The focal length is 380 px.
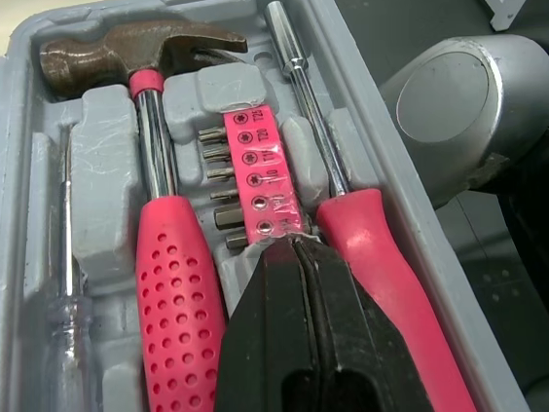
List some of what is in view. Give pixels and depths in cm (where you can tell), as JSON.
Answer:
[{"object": "clear-handled screwdriver", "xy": [66, 318]}, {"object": "pink screwdriver", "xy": [366, 232], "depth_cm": 9.3}, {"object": "pink bit holder", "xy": [251, 172], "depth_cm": 10.6}, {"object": "hammer", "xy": [159, 172], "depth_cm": 10.9}]

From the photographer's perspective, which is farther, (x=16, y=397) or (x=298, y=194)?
(x=298, y=194)

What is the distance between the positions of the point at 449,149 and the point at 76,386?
9.05 inches

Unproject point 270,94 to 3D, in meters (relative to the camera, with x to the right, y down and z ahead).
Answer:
(-0.001, -0.035, 0.121)

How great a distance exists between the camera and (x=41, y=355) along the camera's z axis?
0.086 meters

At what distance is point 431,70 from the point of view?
0.244m

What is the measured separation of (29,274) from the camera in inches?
3.64

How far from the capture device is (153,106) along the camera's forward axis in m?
0.118

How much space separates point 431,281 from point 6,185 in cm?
11.3

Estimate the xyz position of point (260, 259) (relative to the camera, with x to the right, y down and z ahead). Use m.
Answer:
(-0.003, 0.012, 0.087)

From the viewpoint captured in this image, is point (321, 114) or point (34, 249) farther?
point (321, 114)

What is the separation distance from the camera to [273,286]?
73mm

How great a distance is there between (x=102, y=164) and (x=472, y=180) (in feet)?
0.718

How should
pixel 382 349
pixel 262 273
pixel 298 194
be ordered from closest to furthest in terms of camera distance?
1. pixel 382 349
2. pixel 262 273
3. pixel 298 194

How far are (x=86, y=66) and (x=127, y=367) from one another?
0.323 ft

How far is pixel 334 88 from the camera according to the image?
0.400ft

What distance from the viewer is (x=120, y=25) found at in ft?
0.427

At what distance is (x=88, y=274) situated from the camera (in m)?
0.099
